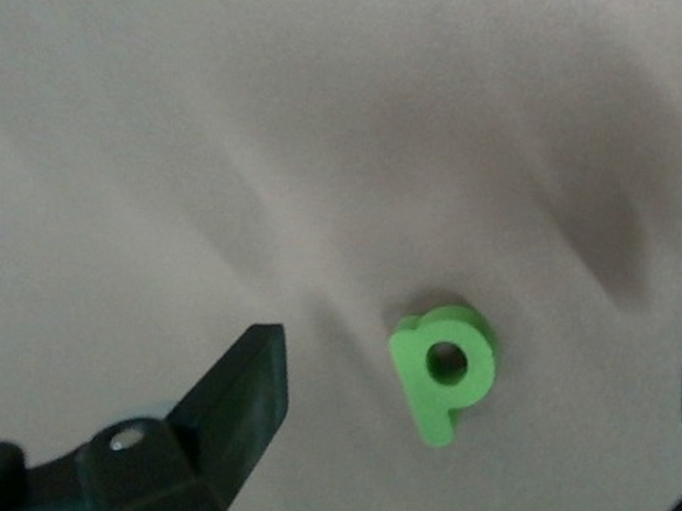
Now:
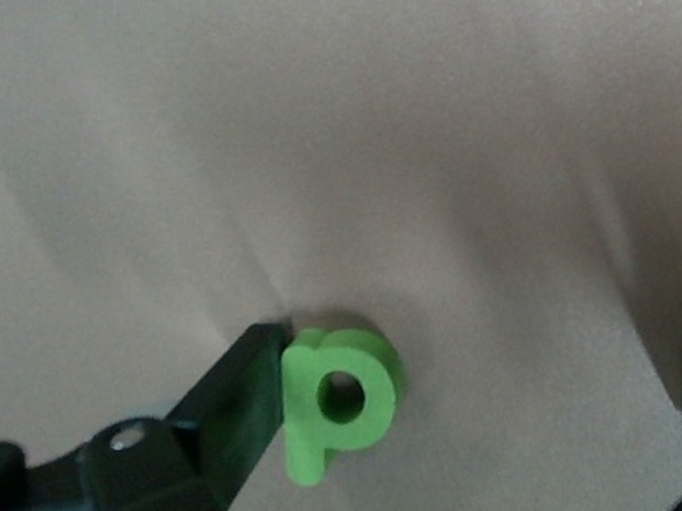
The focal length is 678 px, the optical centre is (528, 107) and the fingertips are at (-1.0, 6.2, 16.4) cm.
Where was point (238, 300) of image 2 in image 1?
[325, 283]
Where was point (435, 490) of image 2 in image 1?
[549, 430]
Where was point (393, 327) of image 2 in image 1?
[478, 300]
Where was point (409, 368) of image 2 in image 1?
[502, 331]
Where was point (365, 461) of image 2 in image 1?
[486, 413]
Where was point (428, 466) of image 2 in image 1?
[538, 413]
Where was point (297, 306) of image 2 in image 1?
[383, 287]
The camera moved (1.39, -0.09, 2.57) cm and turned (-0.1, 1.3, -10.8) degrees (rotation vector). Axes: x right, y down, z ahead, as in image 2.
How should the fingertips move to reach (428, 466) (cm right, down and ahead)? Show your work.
Match in image 1: (538, 413)
Lens distortion: small
With the camera's turn undone = (538, 413) rotated by (0.1, -1.3, 10.8) degrees = (465, 407)
Parallax in y = 407 - 466 = -59 px
Pixels from centre = 407 - 107 = 300 px
Depth = (focal length × move down - pixels from centre × move ahead) / parallax = (678 × (-0.09) - 300 × 2.57) / (-59) = (-61.02 - 771) / (-59) = -832.02 / (-59) = 14.1 cm
Right of the camera = (x - centre x) × depth / focal length = (428 - 528) × 14.1 / 678 = -2.1 cm
Down from the camera = (y - centre y) × depth / focal length = (466 - 107) × 14.1 / 678 = 7.5 cm
Offset = (right, down, depth) - fingertips = (-2.1, 7.5, 14.1) - (-1.0, 6.2, 16.4) = (-1.1, 1.3, -2.3) cm
Between the fingers? maybe
